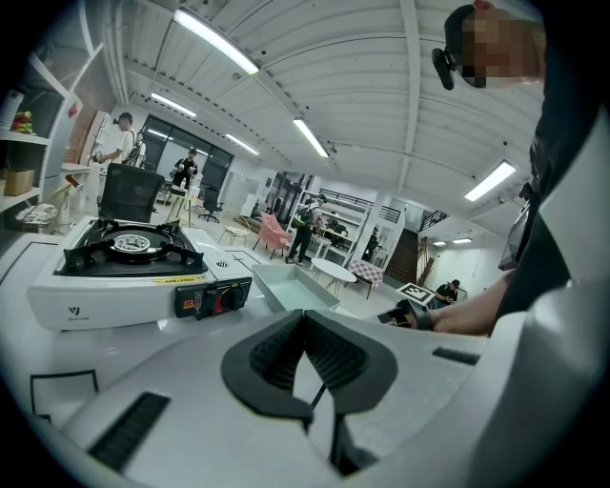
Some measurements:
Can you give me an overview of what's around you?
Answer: I'm in a bright workshop-like room with a white ceiling and long ceiling lights. A portable gas stove and a shallow pale tray are on the white surface in front of me, with my dark gripper fingers at the bottom of the view. Someone in a dark cap stands close by on the right, and several other people are working among chairs, tables and shelves in the background.
So how far away from us is the point at x=291, y=287 in this picture? Use feet. Format: JSON
Answer: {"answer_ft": 1.3}
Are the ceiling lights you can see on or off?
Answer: The ceiling lights are on.
Distance of the spot at x=262, y=229 from the lens? Use feet. Format: JSON
Answer: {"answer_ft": 9.8}
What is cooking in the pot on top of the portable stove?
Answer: There is no pot on the portable stove; its top is empty.
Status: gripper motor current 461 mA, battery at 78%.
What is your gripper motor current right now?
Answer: 461 mA.
